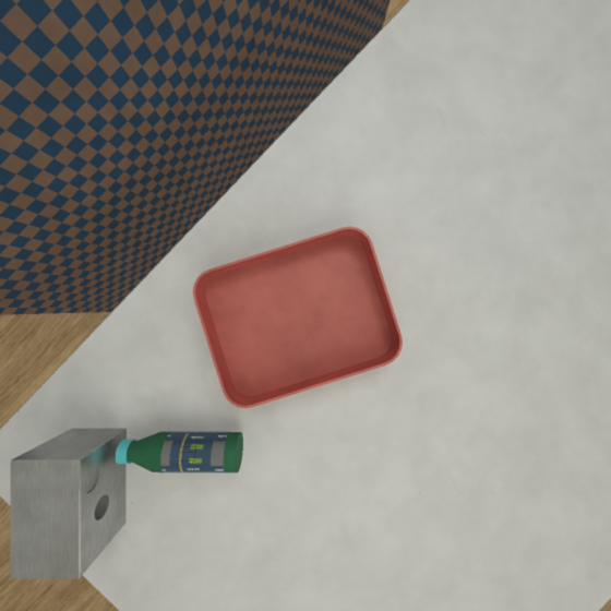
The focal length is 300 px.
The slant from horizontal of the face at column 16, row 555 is 0 degrees.
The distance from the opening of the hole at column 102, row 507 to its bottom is 0.010 m.
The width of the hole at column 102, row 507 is 0.027 m.
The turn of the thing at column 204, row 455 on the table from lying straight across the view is 0 degrees.
